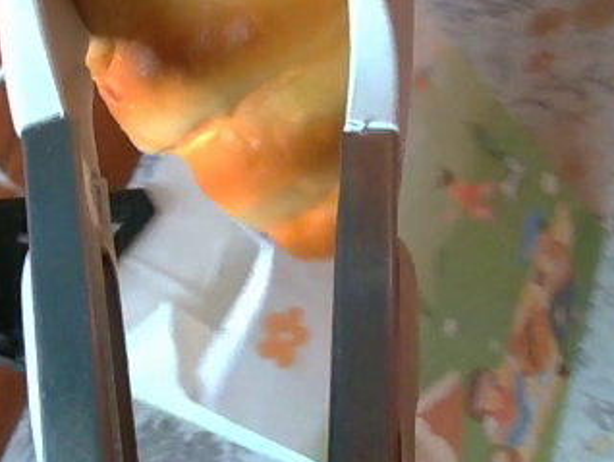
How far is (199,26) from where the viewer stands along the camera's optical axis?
10.9 centimetres

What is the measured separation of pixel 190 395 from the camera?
0.28 m

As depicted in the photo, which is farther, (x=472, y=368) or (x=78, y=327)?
(x=472, y=368)

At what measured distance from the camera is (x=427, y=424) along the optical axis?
368 millimetres

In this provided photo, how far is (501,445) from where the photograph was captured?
41.8cm

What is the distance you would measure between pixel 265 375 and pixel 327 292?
0.04 meters

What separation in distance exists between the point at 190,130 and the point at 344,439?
57 mm

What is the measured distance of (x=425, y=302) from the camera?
14.03 inches

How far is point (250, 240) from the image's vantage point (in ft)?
1.33

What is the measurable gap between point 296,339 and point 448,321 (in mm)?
98

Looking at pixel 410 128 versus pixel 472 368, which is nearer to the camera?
pixel 410 128

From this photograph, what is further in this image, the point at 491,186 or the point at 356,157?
the point at 491,186

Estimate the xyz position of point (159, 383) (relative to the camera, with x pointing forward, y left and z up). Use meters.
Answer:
(0.301, 0.060, -0.062)

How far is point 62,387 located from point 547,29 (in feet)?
1.99

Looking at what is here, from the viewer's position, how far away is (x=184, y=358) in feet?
0.97

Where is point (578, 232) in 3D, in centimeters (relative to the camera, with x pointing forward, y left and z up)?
(47.2, -16.1, -0.2)

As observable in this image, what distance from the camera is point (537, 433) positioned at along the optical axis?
0.45 meters

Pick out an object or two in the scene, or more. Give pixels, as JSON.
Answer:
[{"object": "bag", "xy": [246, 294]}]
